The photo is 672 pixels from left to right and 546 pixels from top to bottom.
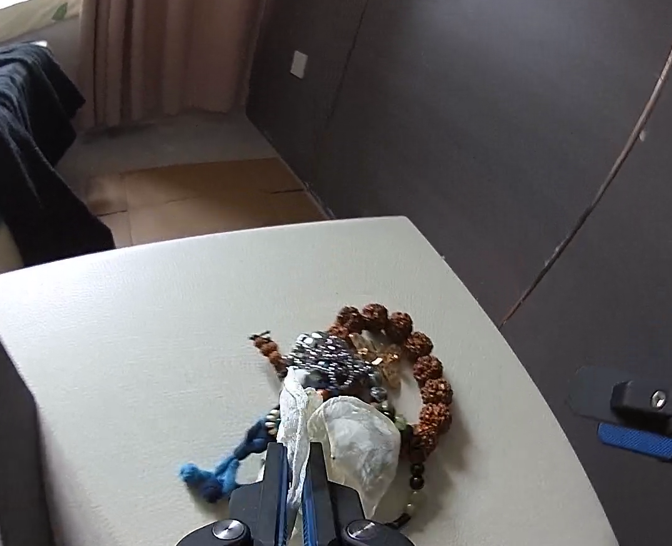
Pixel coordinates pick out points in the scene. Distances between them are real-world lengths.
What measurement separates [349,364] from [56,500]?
0.534 feet

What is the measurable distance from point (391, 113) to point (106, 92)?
3.362 feet

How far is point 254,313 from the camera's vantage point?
23.1cm

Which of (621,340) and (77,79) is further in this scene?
(77,79)

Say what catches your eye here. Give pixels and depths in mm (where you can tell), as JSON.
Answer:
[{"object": "black blanket", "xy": [20, 126], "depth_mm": 482}, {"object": "blue knotted cord", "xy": [220, 473]}, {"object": "crumpled white plastic bag", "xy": [351, 439]}, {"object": "cream table", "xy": [139, 308], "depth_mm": 210}]

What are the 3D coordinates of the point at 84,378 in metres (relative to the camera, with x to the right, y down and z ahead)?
(-0.133, 0.050, 0.166)

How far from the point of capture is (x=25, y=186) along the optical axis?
47.8 cm

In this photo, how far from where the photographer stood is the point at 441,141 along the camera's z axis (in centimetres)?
73.5

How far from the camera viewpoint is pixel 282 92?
4.193ft

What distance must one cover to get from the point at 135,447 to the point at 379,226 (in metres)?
0.258

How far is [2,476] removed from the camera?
0.260 ft

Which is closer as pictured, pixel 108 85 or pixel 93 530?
pixel 93 530

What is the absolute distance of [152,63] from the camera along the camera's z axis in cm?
117.9

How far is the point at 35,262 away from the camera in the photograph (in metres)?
0.581

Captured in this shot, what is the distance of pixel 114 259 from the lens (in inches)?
9.15

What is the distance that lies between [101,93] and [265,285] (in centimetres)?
137.0

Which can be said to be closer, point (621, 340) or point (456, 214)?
point (621, 340)

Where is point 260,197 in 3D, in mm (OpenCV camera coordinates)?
(-219, -231, 1135)
